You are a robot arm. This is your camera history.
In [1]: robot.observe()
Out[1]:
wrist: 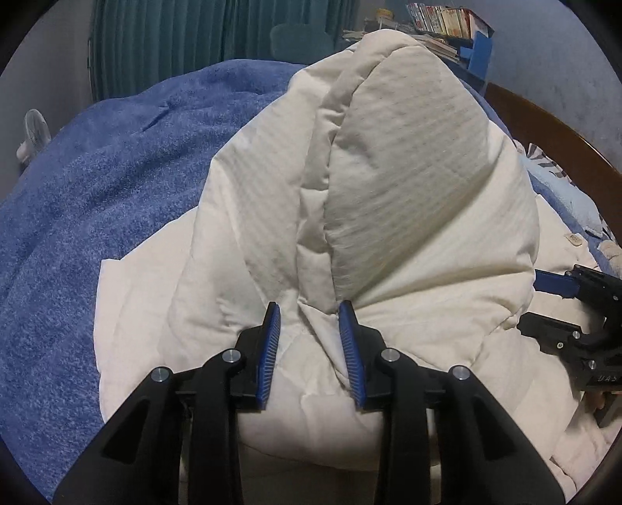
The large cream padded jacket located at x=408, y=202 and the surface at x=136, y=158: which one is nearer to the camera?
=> The large cream padded jacket located at x=408, y=202
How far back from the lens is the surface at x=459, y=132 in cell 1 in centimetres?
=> 9.4 cm
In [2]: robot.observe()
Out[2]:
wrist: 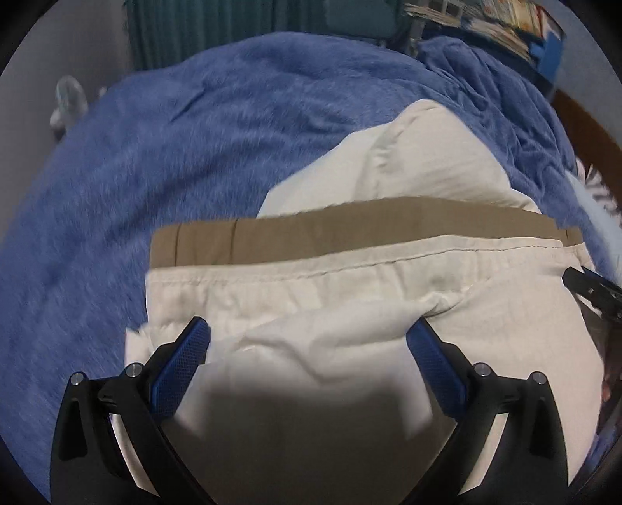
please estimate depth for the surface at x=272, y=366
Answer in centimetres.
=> 10.3 cm
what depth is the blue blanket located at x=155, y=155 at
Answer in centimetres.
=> 22.8 cm
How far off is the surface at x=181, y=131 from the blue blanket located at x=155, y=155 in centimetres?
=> 5.1 cm
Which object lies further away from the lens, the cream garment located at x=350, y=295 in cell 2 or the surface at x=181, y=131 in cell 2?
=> The surface at x=181, y=131 in cell 2
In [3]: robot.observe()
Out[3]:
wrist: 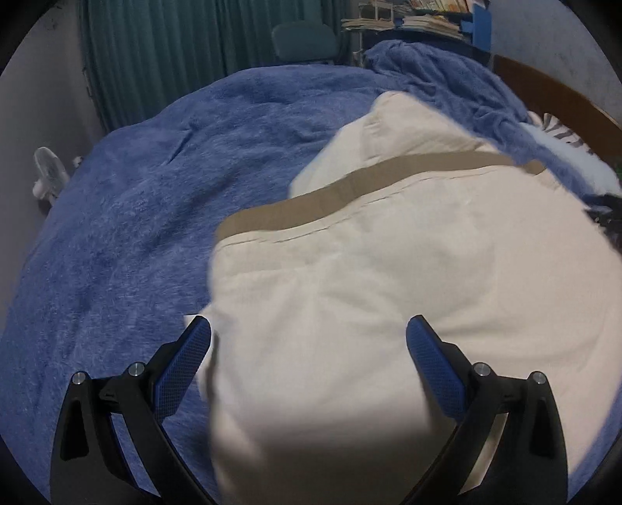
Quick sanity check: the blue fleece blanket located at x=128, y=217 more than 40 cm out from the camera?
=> No
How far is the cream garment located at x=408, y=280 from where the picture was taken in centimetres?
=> 11.6 cm
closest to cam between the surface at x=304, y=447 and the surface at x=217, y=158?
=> The surface at x=304, y=447
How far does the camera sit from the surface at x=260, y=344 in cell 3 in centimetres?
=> 10.9 cm
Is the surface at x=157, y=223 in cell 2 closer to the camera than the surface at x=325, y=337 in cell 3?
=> No
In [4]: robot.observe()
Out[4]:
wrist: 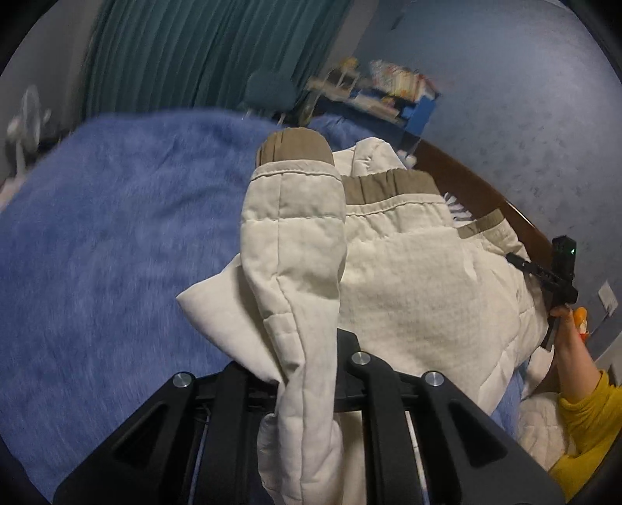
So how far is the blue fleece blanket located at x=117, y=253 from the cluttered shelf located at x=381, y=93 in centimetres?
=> 189.4 cm
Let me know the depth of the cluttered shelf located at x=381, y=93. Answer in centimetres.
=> 147.2 cm
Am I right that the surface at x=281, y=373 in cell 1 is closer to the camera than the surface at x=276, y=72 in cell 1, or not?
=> Yes
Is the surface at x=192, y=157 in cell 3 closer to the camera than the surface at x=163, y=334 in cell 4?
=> No
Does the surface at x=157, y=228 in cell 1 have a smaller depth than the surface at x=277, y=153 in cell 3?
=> Yes
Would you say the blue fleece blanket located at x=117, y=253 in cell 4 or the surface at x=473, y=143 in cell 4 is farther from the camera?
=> The surface at x=473, y=143 in cell 4
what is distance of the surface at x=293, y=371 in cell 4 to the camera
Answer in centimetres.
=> 7.3 cm
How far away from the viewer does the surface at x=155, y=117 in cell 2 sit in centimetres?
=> 32.2 cm
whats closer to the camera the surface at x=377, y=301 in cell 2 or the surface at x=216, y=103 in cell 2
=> The surface at x=377, y=301 in cell 2
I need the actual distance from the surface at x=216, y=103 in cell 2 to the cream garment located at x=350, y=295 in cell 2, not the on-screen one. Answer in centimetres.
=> 40.5 cm
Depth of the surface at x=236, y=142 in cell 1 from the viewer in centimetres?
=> 12.8 cm
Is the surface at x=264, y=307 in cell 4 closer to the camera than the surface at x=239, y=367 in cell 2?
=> Yes
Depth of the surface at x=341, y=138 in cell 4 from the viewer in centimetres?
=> 94.1 cm
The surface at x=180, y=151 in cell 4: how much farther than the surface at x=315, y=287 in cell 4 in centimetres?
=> 50.3 cm
